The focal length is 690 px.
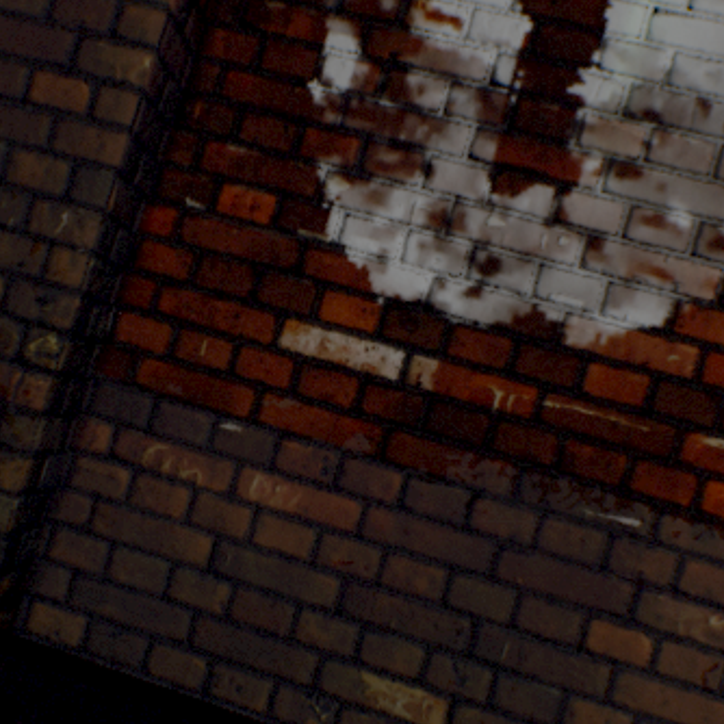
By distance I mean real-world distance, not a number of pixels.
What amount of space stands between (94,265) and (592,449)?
47.0 inches

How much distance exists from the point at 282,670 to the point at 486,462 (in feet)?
2.22

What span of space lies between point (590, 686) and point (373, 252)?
3.60 feet

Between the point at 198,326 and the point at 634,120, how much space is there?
1.12 metres

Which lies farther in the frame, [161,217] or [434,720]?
[161,217]

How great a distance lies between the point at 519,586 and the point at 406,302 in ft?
2.29

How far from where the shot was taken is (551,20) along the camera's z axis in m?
1.70

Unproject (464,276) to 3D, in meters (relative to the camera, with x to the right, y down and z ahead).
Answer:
(0.24, -0.20, 1.65)

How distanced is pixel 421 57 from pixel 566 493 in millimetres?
1078

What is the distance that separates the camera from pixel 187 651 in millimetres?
1587

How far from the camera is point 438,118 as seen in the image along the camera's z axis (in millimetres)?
1688

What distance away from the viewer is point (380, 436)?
1.62m

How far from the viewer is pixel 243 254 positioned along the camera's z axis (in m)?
1.67

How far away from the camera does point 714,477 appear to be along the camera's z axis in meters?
1.59

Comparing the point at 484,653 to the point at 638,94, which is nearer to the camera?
the point at 484,653

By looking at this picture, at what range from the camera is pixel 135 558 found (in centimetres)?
161

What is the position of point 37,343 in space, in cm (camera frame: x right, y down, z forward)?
(-71, -4, 148)

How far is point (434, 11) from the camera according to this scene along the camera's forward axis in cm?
171

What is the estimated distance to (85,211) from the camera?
1.49 meters

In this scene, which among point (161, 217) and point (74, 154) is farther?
point (161, 217)

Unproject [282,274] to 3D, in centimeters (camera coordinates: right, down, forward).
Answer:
(-19, -21, 167)
